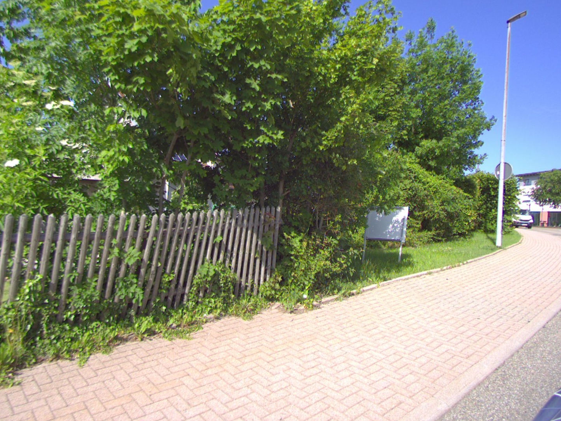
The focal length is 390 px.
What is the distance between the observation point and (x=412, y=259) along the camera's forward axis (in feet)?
28.9

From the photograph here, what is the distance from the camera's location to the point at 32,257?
134 inches

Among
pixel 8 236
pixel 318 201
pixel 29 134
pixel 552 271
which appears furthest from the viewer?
pixel 552 271

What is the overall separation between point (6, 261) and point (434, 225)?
12.5 meters

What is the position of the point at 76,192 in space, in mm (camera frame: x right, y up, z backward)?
(-2642, 228, -4853)

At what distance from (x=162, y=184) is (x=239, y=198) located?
1.40m

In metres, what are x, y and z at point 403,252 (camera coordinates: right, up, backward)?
(3.26, -1.08, -10.63)

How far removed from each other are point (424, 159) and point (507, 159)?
104 inches

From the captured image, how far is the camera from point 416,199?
1303 centimetres

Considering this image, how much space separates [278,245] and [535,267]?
7.48m

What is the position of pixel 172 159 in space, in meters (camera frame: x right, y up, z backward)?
(-1.35, 0.61, -4.75)

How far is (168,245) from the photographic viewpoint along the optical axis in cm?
400

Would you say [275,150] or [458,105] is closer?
[275,150]

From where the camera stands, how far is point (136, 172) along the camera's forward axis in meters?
4.29

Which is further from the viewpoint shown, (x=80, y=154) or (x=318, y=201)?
(x=318, y=201)

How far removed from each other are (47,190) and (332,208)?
377cm

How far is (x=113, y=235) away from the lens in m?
3.56

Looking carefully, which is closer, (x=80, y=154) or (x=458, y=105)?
(x=80, y=154)

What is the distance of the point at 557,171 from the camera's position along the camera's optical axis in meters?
54.8

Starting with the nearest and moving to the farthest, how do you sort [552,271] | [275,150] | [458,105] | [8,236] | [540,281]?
[8,236] → [275,150] → [540,281] → [552,271] → [458,105]

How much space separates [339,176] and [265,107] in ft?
8.59

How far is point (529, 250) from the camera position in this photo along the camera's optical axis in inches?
524

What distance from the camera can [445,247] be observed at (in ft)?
37.3
